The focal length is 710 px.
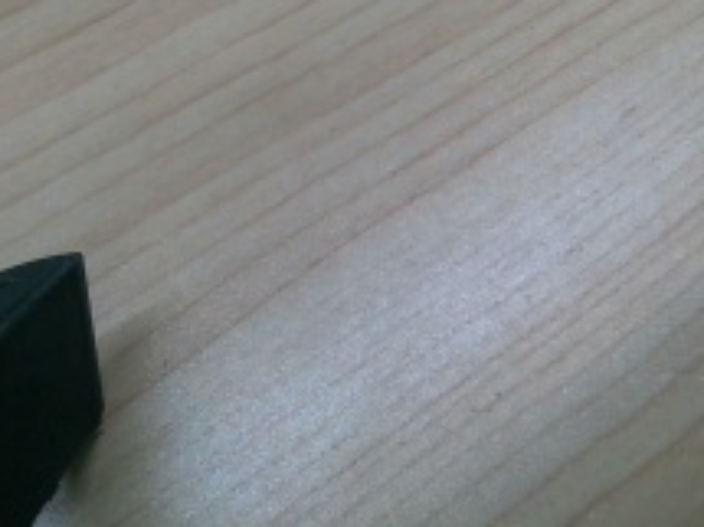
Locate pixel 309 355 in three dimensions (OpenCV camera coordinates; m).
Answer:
(-0.008, 0.018, 0.139)

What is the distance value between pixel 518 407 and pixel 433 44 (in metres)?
0.09

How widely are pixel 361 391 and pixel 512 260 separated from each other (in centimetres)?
4.1

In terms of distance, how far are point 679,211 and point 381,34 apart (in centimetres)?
8.1

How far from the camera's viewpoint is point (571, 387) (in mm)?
136

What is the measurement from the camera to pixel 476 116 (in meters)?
0.16

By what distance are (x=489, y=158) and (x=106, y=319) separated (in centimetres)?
8.7

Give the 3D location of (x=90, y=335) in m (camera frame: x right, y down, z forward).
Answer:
(-0.035, 0.010, 0.096)

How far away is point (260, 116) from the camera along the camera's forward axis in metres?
0.16

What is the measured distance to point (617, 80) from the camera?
0.544ft

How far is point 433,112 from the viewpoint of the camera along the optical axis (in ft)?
0.53

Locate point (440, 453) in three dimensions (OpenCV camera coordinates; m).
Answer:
(0.016, 0.035, 0.131)

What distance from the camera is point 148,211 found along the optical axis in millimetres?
153

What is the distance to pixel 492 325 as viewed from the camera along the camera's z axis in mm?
141

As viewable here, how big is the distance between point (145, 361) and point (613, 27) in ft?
0.44

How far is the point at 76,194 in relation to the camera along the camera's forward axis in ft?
0.51

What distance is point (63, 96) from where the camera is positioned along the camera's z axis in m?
0.17

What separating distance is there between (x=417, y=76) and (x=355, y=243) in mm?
46
